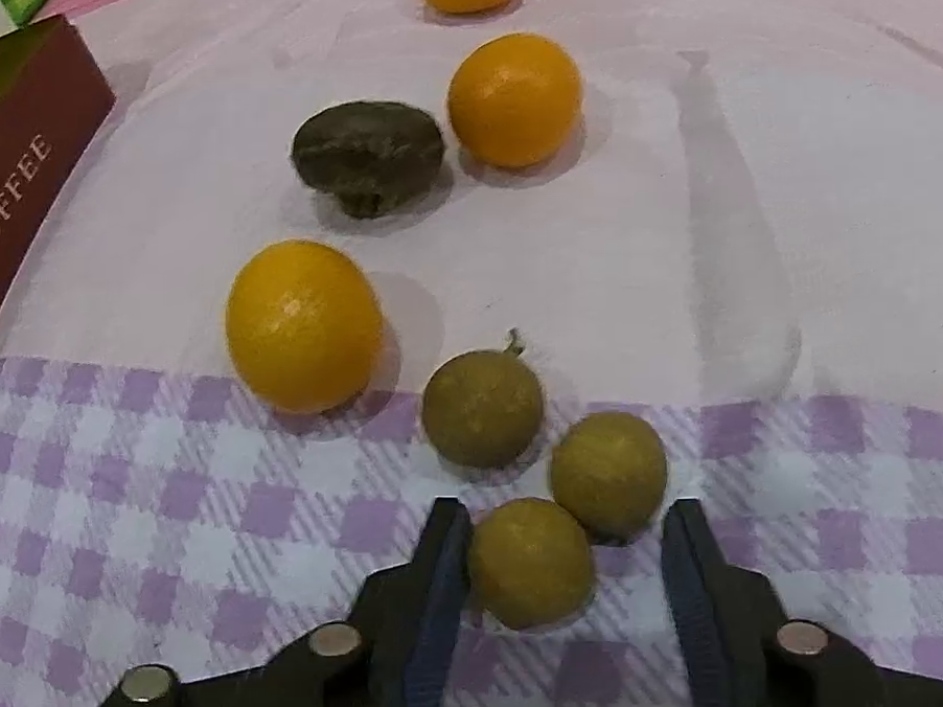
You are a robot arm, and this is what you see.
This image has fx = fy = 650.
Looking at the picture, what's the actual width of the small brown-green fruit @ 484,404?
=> 2.5 centimeters
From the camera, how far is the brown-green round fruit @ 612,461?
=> 11.6 centimeters
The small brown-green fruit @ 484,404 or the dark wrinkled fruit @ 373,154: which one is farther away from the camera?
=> the dark wrinkled fruit
